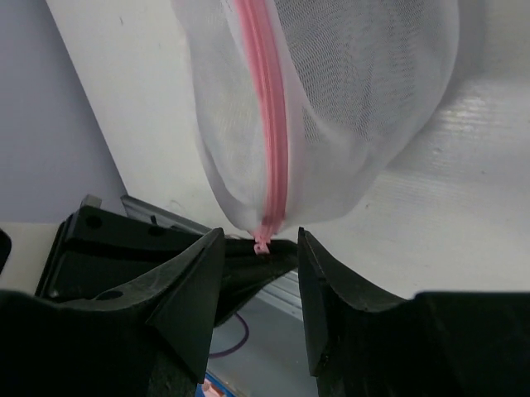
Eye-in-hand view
Input: Please estimate how far the zipper @ (272, 125) lies ahead of the gripper tips along its pointing axis.
Output: 0.6 in.
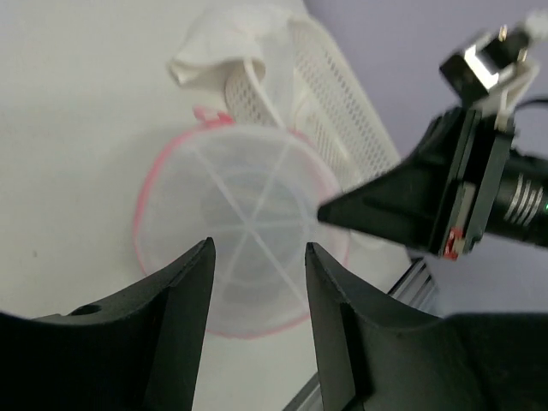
Input: Please estimate how far the bag @ (248, 184) lies ahead of the gripper tips along its pointing axis.
Output: 3.2 in.
